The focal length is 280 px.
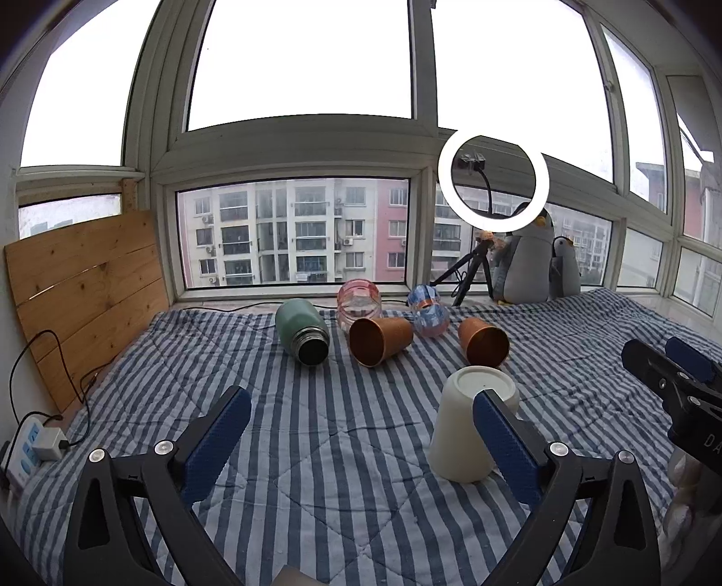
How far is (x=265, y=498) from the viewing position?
19.6 centimetres

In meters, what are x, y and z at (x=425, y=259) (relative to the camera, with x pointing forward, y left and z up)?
(0.700, -0.163, 0.124)

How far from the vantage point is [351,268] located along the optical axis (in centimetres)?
74.8

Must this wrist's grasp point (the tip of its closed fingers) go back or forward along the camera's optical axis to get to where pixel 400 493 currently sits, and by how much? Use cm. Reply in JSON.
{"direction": "forward", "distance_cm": 7.9}

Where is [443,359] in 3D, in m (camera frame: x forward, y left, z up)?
(0.431, -0.132, -0.084)

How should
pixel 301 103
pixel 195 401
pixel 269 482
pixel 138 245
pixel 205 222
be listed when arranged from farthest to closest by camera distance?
pixel 205 222
pixel 301 103
pixel 138 245
pixel 195 401
pixel 269 482

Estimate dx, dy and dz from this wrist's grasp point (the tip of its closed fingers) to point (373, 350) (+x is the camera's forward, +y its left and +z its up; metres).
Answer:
(0.297, -0.018, -0.033)

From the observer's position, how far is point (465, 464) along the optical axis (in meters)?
0.208

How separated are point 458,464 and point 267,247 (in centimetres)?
66.8

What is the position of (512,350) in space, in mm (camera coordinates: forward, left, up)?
(445, -272, -78)

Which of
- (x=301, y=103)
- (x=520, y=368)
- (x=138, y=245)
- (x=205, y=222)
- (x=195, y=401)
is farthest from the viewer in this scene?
(x=205, y=222)

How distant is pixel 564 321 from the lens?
0.552 meters

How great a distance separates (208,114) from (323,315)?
61.3cm

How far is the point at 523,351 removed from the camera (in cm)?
44.0

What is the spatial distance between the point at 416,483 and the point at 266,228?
0.665 metres

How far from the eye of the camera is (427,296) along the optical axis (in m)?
0.541

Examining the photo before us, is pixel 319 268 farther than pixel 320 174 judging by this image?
Yes

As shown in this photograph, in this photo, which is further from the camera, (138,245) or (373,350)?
(138,245)

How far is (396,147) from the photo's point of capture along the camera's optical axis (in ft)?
1.883

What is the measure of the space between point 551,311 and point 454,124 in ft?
1.850

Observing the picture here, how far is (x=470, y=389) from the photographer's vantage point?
217 mm

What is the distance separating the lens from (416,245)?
699 millimetres

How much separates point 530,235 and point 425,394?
55.7 centimetres

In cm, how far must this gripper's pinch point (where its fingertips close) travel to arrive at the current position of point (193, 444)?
8.3

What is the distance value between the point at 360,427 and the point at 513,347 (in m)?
0.331

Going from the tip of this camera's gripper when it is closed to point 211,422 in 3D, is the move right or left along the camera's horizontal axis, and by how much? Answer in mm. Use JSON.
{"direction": "left", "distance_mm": 51}
